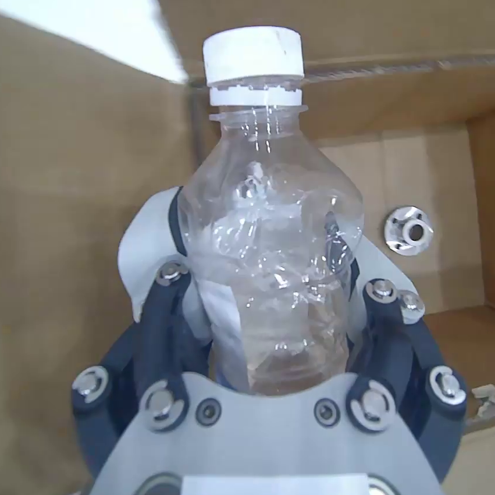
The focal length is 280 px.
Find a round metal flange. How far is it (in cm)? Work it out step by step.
Location: (409, 231)
Edges: (384, 230), (433, 230)
Apparent size = 433 - 384 = 49 px
Real size ~ 5.4 cm
Distance = focal length * real size / apparent size = 280 * 5.4 / 49 = 30.9 cm
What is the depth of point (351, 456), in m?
0.053
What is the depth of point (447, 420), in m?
0.062
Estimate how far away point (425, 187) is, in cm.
32.4
